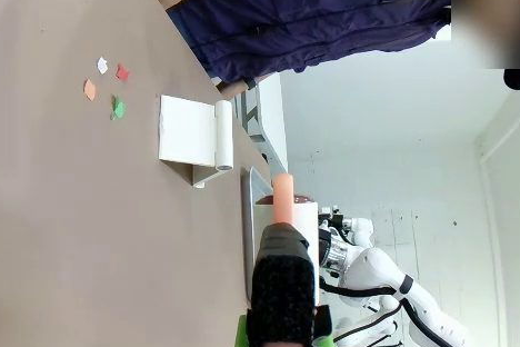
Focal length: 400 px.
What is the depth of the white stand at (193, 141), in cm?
59.7
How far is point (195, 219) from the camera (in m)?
0.667
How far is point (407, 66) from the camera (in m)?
2.978
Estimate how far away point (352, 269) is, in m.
0.990
